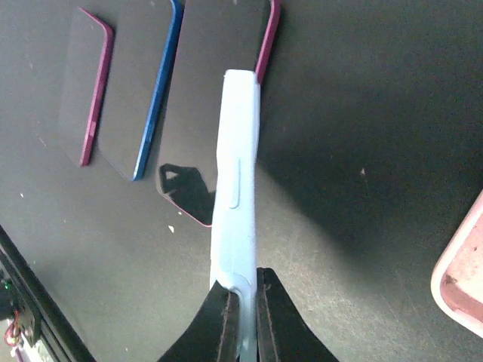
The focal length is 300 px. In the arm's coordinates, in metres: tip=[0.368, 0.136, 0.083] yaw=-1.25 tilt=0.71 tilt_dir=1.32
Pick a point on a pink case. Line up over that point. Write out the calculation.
Pink case: pixel (456, 279)
Going straight down, the gripper lands at: (330, 233)
Gap right in the picture ~ 0.055 m
Gap up in the picture ~ -0.009 m
Picture right, in the arm's axes = (cos(yaw), sin(yaw)) = (cos(-1.25), sin(-1.25)) = (0.315, -0.949)
Picture up, in the arm's axes = (-sin(yaw), cos(yaw)) = (0.949, 0.315)
Move = gap right * picture right + gap up * picture up = 0.055 * (0.315, -0.949) + (-0.009) * (0.949, 0.315) = (0.009, -0.055) m
Goal = tip + move = (0.368, 0.136) + (0.009, -0.055) = (0.377, 0.081) m
Length of the move = sqrt(0.009**2 + (-0.055)**2) = 0.056 m
Lined up already (within 0.02 m)? 0.056 >= 0.02, so no
